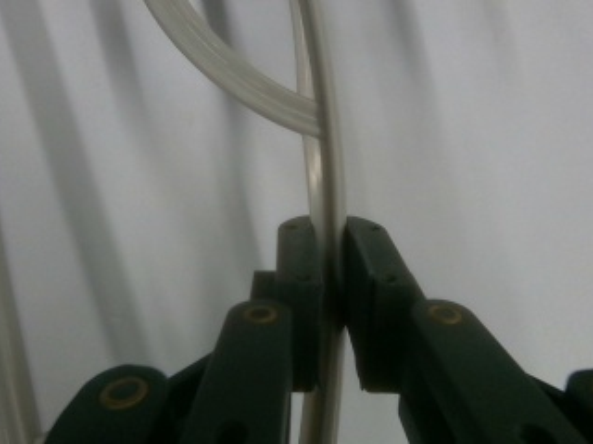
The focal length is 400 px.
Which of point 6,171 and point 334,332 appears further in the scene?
point 6,171

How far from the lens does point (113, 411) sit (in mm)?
52

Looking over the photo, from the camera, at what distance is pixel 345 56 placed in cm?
16.4

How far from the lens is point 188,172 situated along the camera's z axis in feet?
0.462

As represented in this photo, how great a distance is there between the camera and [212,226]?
142 millimetres

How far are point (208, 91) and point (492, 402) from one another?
0.427 ft

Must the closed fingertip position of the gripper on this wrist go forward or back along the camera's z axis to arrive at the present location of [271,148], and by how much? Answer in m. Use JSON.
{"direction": "forward", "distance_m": 0.039}

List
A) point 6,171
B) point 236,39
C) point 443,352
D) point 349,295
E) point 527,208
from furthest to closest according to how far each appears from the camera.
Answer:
1. point 527,208
2. point 236,39
3. point 6,171
4. point 349,295
5. point 443,352

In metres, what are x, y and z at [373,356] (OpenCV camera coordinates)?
(0.015, 0.026, 0.078)

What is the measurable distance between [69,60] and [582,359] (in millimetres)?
252

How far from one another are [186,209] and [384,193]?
3.12 inches

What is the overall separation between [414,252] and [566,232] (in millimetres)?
87

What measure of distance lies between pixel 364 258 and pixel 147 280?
0.272 ft

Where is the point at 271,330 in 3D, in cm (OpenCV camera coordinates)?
(-0.4, 1.7, 6.4)

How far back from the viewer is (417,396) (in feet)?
0.224

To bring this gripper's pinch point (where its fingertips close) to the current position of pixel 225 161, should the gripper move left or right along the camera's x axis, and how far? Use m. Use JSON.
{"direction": "left", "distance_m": 0.033}

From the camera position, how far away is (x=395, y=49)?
6.78 inches

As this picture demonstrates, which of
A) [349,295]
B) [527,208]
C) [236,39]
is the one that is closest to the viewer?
[349,295]

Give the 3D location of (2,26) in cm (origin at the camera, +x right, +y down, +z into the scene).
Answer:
(-9.4, -6.2, 12.6)

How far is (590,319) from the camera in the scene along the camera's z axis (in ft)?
0.646

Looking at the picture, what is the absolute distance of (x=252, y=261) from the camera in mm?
146

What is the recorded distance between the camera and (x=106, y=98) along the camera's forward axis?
0.439 ft

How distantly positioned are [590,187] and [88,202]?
0.749 ft

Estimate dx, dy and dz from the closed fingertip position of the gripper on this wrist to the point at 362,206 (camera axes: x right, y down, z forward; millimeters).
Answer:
(19, -15, 49)

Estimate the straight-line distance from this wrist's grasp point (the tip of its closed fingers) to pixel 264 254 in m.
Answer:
0.040

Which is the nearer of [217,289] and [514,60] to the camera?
[217,289]

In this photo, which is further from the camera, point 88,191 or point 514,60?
point 514,60
